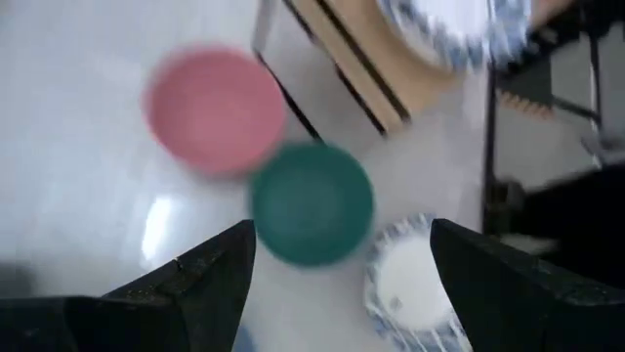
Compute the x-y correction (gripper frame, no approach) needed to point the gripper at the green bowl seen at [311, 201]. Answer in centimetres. Go 1.7 centimetres to the left and 12.3 centimetres down.
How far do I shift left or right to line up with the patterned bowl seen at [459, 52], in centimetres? Around 12.1 centimetres to the right.
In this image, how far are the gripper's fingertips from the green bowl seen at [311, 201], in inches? Looks like 12.9 inches.
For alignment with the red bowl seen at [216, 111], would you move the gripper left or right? For the red bowl seen at [216, 111], it's left.
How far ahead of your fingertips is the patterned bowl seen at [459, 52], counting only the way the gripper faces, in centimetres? It's 21.3 centimetres.
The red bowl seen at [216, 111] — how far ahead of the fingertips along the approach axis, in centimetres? 32.9 centimetres more.
